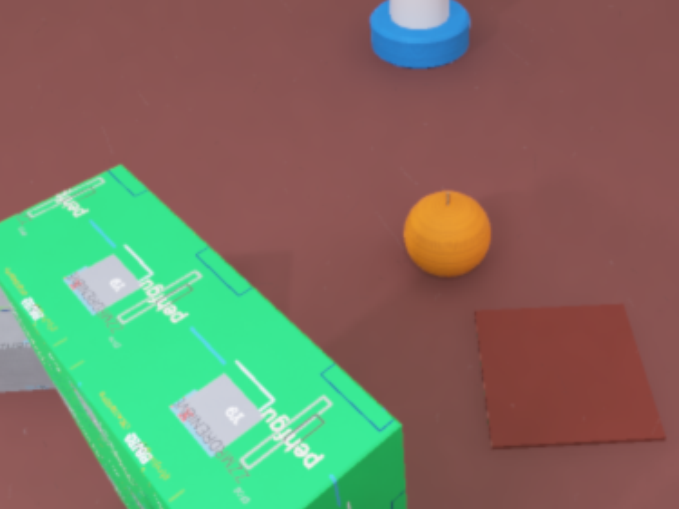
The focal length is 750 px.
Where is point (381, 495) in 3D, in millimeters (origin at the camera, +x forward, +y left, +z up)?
(244, -14, -76)

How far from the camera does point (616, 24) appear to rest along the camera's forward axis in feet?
2.536

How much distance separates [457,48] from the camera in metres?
0.731

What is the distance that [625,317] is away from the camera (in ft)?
1.625

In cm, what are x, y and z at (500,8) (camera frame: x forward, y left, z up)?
(81.6, -18.1, 27.6)

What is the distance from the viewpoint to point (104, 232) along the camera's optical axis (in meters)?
0.299

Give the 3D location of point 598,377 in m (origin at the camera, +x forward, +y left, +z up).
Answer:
(0.465, -0.163, -0.078)

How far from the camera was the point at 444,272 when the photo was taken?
0.519 meters

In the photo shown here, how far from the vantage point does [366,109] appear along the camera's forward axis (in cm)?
69.7

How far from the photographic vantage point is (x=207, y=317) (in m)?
0.264

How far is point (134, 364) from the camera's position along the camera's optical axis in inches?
9.95

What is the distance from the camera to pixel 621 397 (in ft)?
1.489
